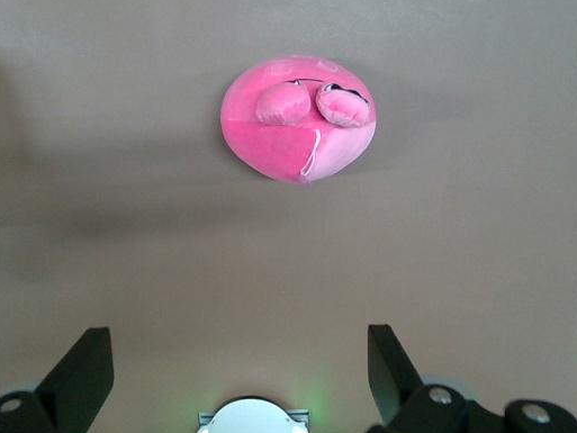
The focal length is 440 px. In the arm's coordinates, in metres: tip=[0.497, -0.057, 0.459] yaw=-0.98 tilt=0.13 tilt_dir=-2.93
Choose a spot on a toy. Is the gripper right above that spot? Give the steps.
Toy: at (297, 113)
Spot straight below the gripper: (271, 157)
Error right in the image ≈ 0.028 m
Error up in the image ≈ 0.057 m
Image right, in the arm's axes = (cos(yaw), sin(yaw)) = (cos(-0.98), sin(-0.98)) = (0.557, -0.830)
Image up, in the arm's axes = (-sin(yaw), cos(yaw)) = (0.830, 0.557)
Move = error right × image right + error up × image up = 0.028 × (0.557, -0.830) + 0.057 × (0.830, 0.557) = (0.063, 0.009) m
Goal = tip + move = (0.497, -0.057) + (0.063, 0.009) = (0.560, -0.048) m
Length of the move = √(0.063² + 0.009²) = 0.064 m
Lined up (within 0.02 m)? 0.064 ≥ 0.02, so no
